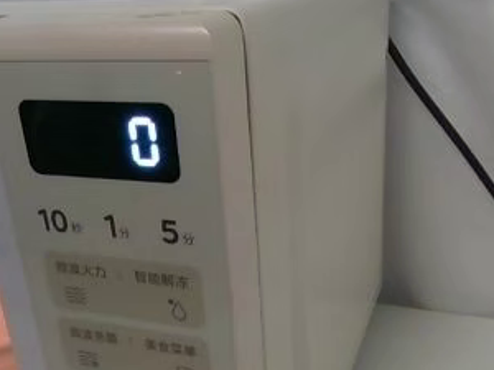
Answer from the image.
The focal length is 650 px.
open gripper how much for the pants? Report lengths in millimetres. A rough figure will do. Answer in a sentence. I can't see the pants here.
How broad is the can? Report lengths in millimetres. A rough figure will do. Answer in a sentence. I can't find the can in this picture.
